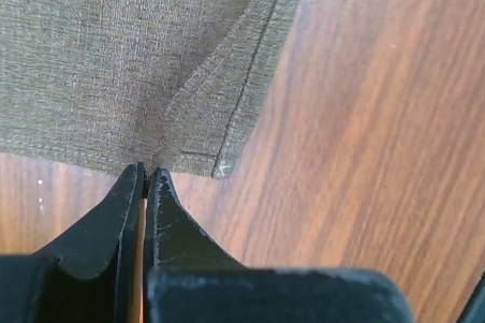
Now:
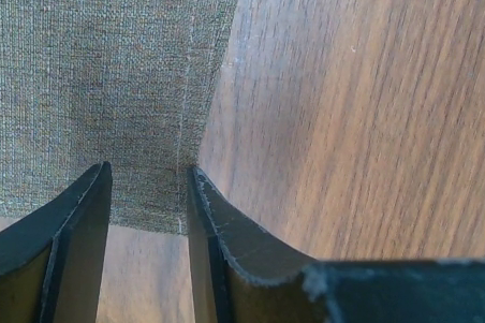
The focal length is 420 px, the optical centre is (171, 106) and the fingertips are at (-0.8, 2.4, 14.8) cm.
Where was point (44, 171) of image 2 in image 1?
[121, 131]
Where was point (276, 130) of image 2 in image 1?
[319, 110]
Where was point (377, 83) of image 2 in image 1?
[411, 75]
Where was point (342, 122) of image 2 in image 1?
[377, 108]
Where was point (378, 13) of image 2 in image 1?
[418, 15]
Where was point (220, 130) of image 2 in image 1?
[272, 107]
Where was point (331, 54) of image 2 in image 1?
[374, 47]
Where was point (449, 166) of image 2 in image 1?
[465, 156]
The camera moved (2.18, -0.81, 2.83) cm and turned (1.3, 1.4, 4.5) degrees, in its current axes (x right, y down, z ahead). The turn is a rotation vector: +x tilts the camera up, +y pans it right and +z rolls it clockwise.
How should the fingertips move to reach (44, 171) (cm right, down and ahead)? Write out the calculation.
In image 1: (121, 131)
Lens distortion: small
With the camera's turn undone = (121, 131) rotated by (-1.3, -1.4, -4.5) degrees = (113, 145)
Disparity in x = 113 - 44 = 69 px
Pixels from centre = 113 - 171 = -58 px
Depth = (focal length * move right - pixels from centre * move ahead) / disparity = (420 * 2.18 - (-58) * 2.83) / 69 = (915.6 - (-164.14)) / 69 = 1079.74 / 69 = 15.6 cm
Right of the camera = (x - centre x) * depth / focal length = (44 - 171) * 15.6 / 420 = -4.7 cm
Down from the camera = (y - centre y) * depth / focal length = (171 - 106) * 15.6 / 420 = 2.4 cm
From the fingertips = (right, down, depth) - fingertips = (-4.7, 2.4, 15.6) - (-0.8, 2.4, 14.8) = (-3.9, 0.0, 0.8) cm
Between the fingers? maybe
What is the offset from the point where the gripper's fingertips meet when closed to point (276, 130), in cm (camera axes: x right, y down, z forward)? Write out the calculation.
In image 1: (319, 110)
Lens distortion: small
With the camera's turn undone = (319, 110) rotated by (-1.3, -1.4, -4.5) degrees = (308, 108)
Disparity in x = 308 - 276 = 32 px
Pixels from centre = 308 - 171 = 137 px
Depth = (focal length * move right - pixels from centre * move ahead) / disparity = (420 * 2.18 - 137 * 2.83) / 32 = (915.6 - 387.71) / 32 = 527.89 / 32 = 16.5 cm
Right of the camera = (x - centre x) * depth / focal length = (276 - 171) * 16.5 / 420 = 4.1 cm
Down from the camera = (y - centre y) * depth / focal length = (130 - 106) * 16.5 / 420 = 0.9 cm
From the fingertips = (right, down, depth) - fingertips = (4.1, 0.9, 16.5) - (-0.8, 2.4, 14.8) = (4.9, -1.5, 1.7) cm
Between the fingers? no
